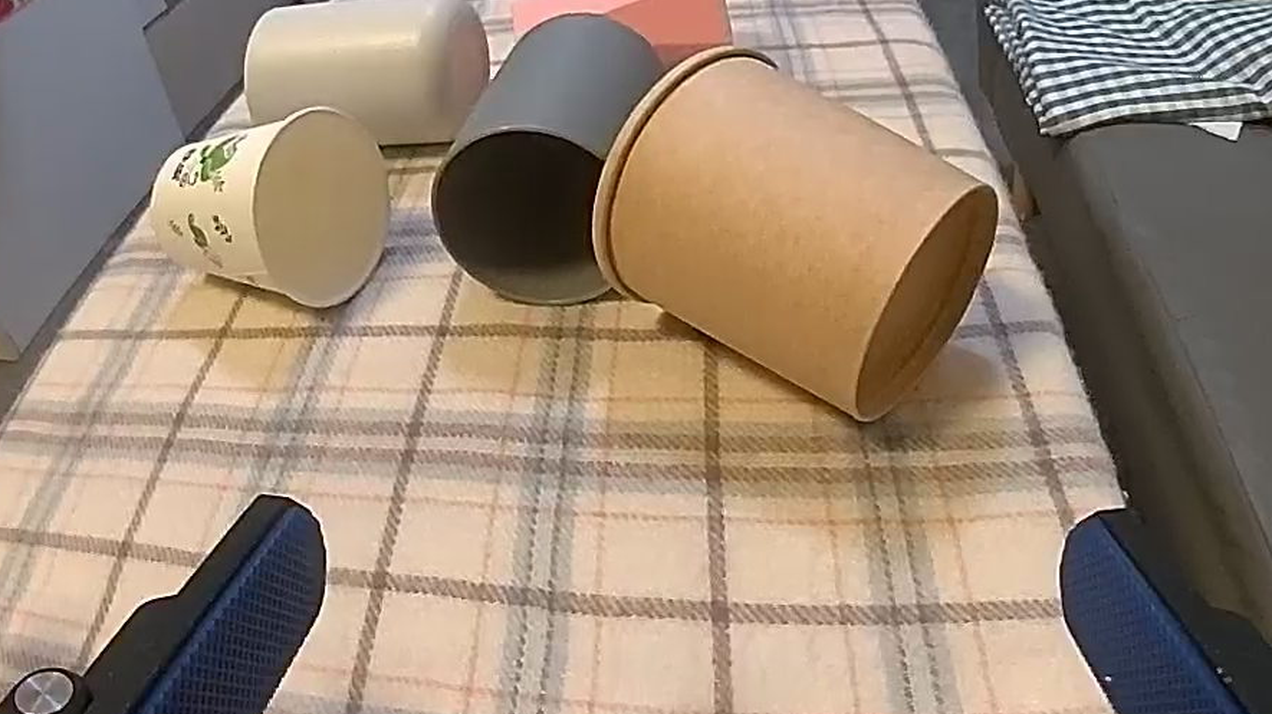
Before I do anything, I need to know how wide the brown paper cup at pixel (756,211) is.
Options: 4 cm | 7 cm
7 cm
In three-dimensional space, how far apart are the brown paper cup at pixel (756,211) and the grey cup at pixel (518,186)?
Options: 13 cm | 8 cm | 36 cm | 22 cm
13 cm
What is the longest dimension of the brown paper cup at pixel (756,211)?
Options: 12 cm | 21 cm
12 cm
i need the depth for the brown paper cup at pixel (756,211)
Options: 41 cm | 23 cm | 74 cm
23 cm
